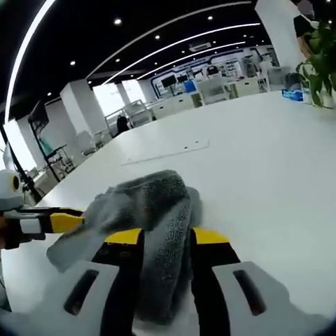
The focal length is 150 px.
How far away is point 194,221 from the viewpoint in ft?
0.587

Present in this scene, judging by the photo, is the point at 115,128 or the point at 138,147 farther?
the point at 115,128

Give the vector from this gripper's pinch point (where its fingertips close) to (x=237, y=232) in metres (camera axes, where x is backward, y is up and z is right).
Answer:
(-0.012, -0.019, 0.070)

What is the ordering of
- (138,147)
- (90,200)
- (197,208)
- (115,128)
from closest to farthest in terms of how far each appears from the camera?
(197,208)
(90,200)
(138,147)
(115,128)

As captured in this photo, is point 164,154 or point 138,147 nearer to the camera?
point 164,154

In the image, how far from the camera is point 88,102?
384.9cm

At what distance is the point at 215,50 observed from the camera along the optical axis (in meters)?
4.467

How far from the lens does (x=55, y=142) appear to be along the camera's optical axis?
12.203ft

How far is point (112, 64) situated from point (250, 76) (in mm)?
4477

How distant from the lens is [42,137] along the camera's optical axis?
1.375 m

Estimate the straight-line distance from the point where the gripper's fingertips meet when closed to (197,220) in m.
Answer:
0.060

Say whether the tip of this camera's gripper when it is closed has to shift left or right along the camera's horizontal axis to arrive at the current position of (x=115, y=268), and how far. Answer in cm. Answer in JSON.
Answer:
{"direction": "left", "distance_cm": 3.1}

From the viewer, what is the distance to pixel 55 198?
0.463 m

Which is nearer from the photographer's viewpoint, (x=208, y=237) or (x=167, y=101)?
(x=208, y=237)

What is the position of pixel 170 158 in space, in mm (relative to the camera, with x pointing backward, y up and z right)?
(-373, 24, 6)

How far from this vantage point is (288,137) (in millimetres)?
238

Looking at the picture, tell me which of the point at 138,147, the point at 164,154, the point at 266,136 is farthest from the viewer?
the point at 138,147

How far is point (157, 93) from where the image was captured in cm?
591.8

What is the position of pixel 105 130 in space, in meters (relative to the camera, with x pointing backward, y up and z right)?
(-3.557, 1.001, -1.642)

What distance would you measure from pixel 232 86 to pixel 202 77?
1020 millimetres

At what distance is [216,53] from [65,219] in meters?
6.906

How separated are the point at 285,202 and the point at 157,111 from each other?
2.870 metres

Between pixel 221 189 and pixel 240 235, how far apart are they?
0.084 meters

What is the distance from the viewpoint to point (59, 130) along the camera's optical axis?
3852mm

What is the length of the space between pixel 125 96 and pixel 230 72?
175.32 inches

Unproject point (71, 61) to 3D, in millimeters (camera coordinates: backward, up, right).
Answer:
(-2297, 2568, -2326)

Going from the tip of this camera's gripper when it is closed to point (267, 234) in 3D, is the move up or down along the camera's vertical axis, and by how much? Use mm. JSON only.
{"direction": "down", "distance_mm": 19}
